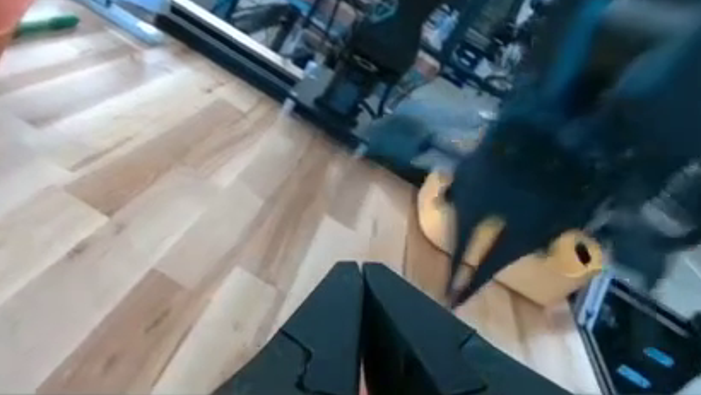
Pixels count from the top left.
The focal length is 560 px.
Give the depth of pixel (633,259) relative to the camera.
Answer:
~27.7 cm.
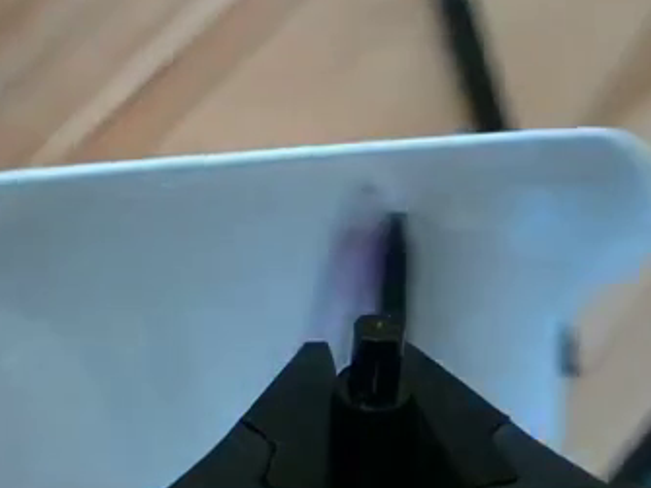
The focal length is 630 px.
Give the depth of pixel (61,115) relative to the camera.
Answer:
~14.8 cm.
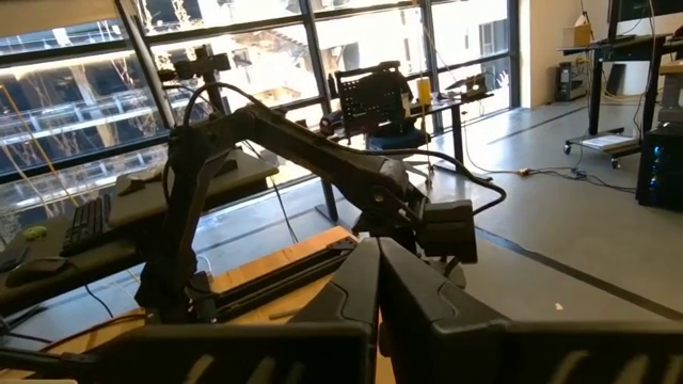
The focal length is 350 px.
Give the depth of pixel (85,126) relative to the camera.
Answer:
~297.1 cm.
